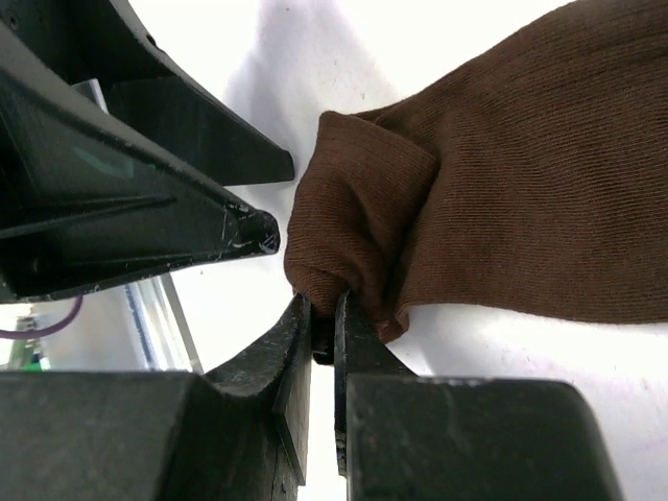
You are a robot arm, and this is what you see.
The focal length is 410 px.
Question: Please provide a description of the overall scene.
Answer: Black gripper fingers in the foreground are pinching a piece of dark brown ribbed fabric that lies on a white surface. A second set of black, pointed gripper-like parts extends in from the left. A few indistinct items, including a purple cord-like strip, are visible towards the lower left.

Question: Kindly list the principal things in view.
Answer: Black gripper parts, brown fabric, white surface, purple cord-like strip

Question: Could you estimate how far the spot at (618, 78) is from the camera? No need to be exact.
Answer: The distance from the camera to the spot at (618, 78) comes out to 10 cm.

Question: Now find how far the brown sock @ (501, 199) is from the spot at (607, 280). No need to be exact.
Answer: Between the spot at (607, 280) and the brown sock @ (501, 199), the distance is 4 cm.

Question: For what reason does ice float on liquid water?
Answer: Ice floats because it is less dense than liquid water.

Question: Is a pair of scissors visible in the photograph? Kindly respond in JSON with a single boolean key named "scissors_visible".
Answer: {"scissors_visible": false}

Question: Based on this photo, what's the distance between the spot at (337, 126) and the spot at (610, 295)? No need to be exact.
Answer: A string stretched from the spot at (337, 126) to the spot at (610, 295) would measure 10 cm.

